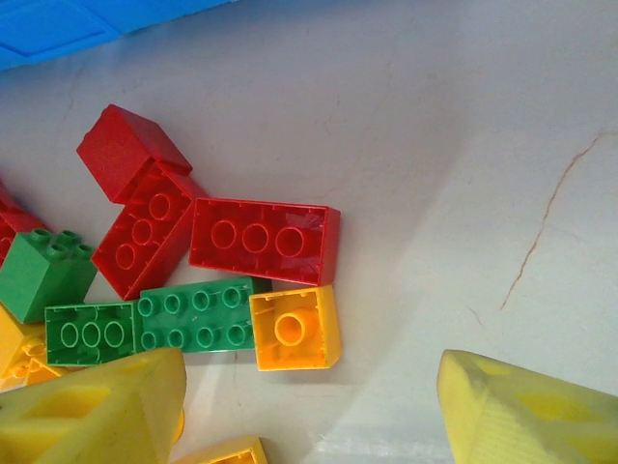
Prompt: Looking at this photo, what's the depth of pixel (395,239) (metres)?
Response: 0.16 m

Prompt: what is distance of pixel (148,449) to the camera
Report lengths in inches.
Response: 3 in

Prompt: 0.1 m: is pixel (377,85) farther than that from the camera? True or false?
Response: true

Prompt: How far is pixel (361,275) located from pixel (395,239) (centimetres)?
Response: 2 cm

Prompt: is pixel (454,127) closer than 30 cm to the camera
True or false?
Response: true

